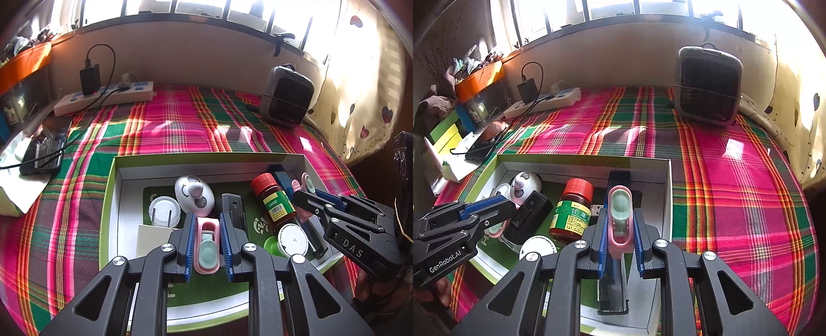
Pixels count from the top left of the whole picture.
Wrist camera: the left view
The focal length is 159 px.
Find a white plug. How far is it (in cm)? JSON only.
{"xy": [164, 211], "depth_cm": 12.9}
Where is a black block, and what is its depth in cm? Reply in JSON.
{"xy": [231, 207], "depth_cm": 14.0}
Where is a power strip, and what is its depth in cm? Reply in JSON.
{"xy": [125, 96], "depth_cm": 27.5}
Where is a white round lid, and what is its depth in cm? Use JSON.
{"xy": [293, 240], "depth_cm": 11.3}
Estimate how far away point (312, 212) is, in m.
0.134
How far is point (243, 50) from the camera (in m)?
0.346
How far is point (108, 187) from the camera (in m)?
0.115
